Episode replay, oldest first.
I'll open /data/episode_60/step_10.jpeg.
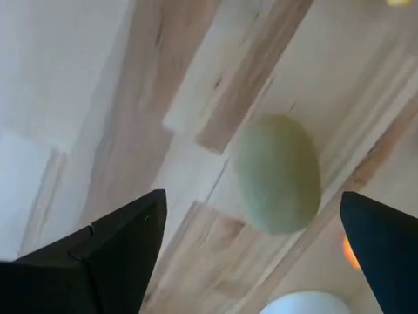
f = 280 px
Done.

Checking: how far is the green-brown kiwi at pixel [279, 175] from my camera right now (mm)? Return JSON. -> {"result_mm": 148}
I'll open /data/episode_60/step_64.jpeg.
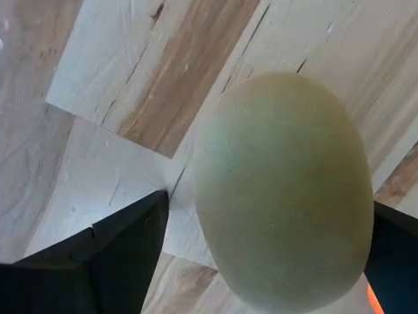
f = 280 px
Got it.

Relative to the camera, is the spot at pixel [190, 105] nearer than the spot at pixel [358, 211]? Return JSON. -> {"result": false}
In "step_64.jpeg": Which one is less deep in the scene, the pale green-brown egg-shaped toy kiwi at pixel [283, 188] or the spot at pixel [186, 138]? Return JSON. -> {"result": "pale green-brown egg-shaped toy kiwi at pixel [283, 188]"}
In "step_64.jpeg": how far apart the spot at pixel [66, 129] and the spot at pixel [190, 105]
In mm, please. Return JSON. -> {"result_mm": 41}
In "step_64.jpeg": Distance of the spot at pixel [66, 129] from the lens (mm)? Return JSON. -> {"result_mm": 93}
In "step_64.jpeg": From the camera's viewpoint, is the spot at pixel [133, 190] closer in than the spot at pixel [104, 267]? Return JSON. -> {"result": false}
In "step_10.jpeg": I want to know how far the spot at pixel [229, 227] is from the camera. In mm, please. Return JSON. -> {"result_mm": 214}
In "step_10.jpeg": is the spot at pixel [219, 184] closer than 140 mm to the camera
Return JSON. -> {"result": false}
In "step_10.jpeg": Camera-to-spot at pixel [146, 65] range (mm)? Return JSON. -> {"result_mm": 168}
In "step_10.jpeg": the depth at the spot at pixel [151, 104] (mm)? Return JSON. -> {"result_mm": 177}
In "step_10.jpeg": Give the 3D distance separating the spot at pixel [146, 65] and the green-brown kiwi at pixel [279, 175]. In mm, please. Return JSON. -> {"result_mm": 99}
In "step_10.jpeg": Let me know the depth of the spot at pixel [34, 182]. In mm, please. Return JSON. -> {"result_mm": 200}
